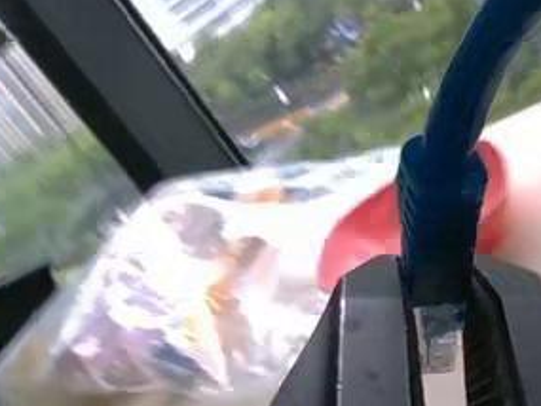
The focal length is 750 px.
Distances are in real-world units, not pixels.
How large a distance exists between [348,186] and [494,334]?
0.487 meters

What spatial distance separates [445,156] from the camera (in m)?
0.075

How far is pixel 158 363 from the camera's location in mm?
564

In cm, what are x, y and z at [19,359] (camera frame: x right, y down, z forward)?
(-22.0, 13.9, 68.3)

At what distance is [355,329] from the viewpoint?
7.6 cm

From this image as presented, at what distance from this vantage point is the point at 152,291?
2.112 feet

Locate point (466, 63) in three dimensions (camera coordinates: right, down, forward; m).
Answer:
(0.018, -0.013, 0.069)

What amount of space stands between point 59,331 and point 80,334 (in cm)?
3.7

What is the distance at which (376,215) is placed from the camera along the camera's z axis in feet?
1.633

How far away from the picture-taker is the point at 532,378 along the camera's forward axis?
0.218 feet

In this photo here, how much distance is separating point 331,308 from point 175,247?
1.931 feet

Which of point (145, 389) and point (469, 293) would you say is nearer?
point (469, 293)

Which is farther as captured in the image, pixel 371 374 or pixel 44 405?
pixel 44 405

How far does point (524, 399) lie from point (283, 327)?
445 millimetres

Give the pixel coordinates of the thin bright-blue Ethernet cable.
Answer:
(441, 207)

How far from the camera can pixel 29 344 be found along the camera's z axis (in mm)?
692

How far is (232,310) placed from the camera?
1.844 feet

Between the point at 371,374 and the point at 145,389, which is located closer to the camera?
the point at 371,374
